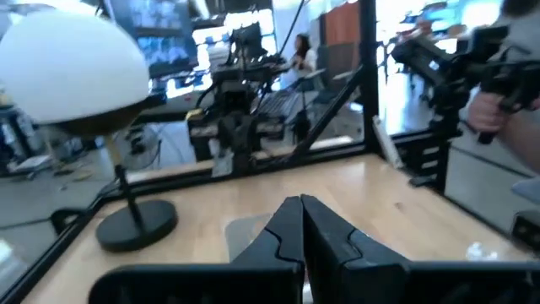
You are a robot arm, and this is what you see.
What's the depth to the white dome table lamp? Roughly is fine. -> Roughly 39 centimetres from the viewpoint.
